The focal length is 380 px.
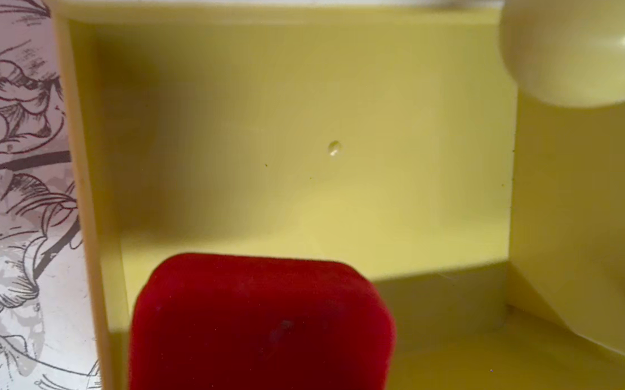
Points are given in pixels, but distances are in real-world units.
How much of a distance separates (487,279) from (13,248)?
0.703 feet

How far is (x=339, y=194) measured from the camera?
0.17 m

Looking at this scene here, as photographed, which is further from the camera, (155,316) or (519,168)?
(519,168)

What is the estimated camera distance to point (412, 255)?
187 millimetres

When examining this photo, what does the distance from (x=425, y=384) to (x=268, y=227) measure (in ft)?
0.30

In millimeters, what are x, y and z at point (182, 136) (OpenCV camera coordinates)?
(-51, -21, 141)

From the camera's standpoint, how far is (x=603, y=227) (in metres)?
0.17

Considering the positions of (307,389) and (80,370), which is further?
(80,370)

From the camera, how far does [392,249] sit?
18.2 centimetres

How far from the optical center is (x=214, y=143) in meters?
0.15

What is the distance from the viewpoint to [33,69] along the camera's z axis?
0.406 ft

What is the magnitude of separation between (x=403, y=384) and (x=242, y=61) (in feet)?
0.47

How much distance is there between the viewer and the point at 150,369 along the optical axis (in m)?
0.06

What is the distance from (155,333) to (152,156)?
0.09 m

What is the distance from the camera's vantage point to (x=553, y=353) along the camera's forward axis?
187 millimetres

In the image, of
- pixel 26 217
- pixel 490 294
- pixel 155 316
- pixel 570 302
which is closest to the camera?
pixel 155 316

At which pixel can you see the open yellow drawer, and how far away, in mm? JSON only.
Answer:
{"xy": [575, 211], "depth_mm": 179}

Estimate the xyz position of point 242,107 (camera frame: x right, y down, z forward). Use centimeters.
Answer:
(-2.9, -3.2, 14.9)
